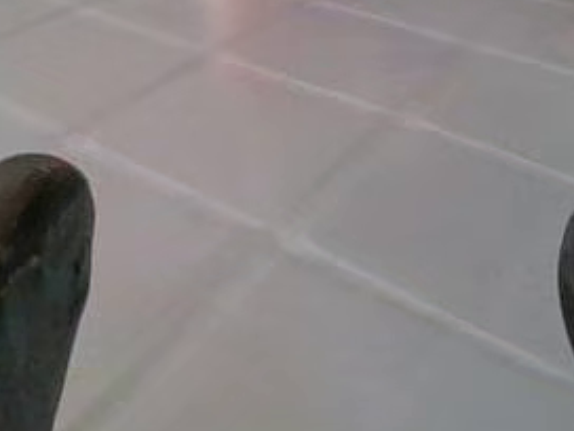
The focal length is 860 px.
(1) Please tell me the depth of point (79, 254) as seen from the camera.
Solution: 9.8 cm, roughly.
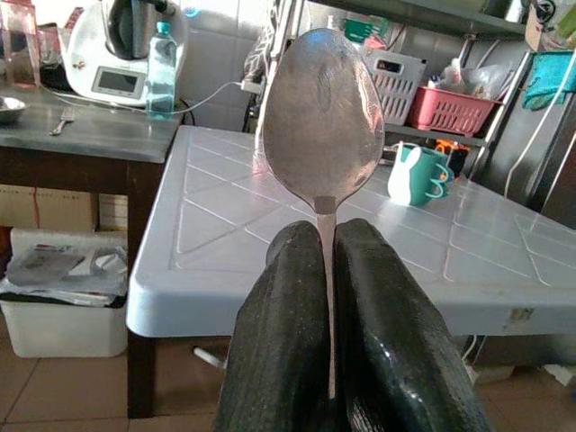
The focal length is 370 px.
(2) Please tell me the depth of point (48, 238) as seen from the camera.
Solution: 112.1 cm, roughly.
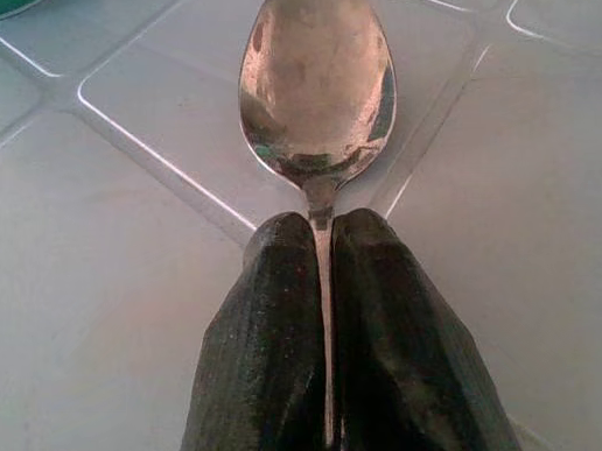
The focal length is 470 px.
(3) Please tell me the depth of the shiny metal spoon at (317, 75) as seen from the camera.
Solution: 11.7 cm, roughly.
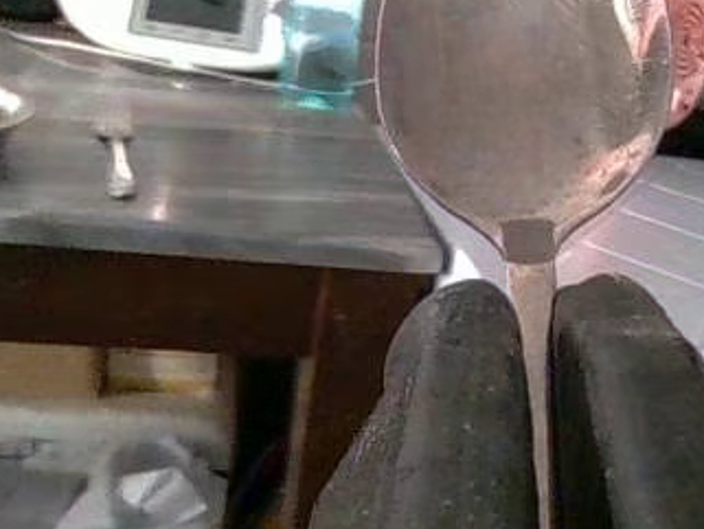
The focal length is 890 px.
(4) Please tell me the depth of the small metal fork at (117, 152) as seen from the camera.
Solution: 61.4 cm, roughly.
